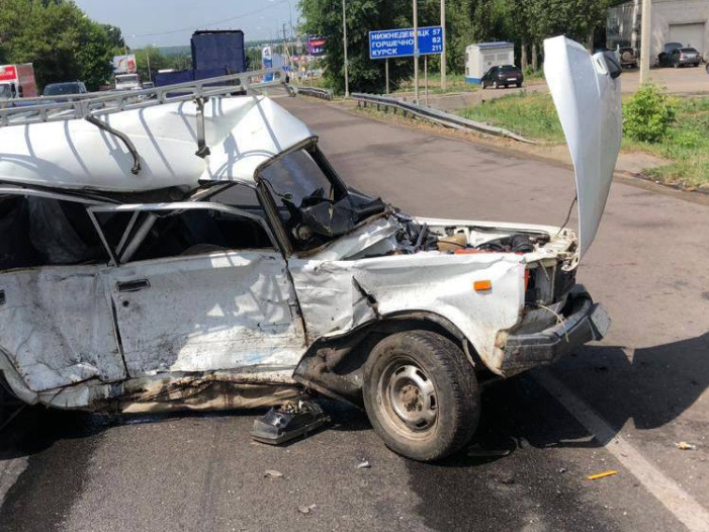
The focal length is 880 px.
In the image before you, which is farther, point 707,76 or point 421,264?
point 707,76

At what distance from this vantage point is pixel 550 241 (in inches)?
235

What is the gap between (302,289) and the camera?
16.8ft

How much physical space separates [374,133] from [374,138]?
172 centimetres

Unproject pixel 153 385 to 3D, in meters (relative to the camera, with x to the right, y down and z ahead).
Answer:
(-1.22, 0.73, 5.24)

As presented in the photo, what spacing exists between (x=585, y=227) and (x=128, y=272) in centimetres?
265

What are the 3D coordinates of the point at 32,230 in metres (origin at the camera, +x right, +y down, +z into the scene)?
(-1.94, -0.22, 5.19)

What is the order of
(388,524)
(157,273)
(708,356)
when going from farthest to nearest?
(708,356)
(157,273)
(388,524)

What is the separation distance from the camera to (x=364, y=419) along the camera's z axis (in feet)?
18.3

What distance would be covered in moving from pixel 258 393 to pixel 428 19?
77658 mm

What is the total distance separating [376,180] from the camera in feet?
55.5

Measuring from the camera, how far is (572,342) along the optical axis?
16.2ft

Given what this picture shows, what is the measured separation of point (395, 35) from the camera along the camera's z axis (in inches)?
1508

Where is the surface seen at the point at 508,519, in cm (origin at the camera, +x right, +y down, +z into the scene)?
(74, 122, 432)

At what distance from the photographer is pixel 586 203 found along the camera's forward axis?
518 cm

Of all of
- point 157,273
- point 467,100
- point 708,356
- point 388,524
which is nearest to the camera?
point 388,524

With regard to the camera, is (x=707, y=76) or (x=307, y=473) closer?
(x=307, y=473)

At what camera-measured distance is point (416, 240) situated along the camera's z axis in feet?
19.7

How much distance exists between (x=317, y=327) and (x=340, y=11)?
58.6m

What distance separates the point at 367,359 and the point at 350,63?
56.8 m

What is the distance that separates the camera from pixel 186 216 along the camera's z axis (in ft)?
17.9

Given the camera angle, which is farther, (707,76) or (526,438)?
(707,76)

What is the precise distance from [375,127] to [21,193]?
985 inches
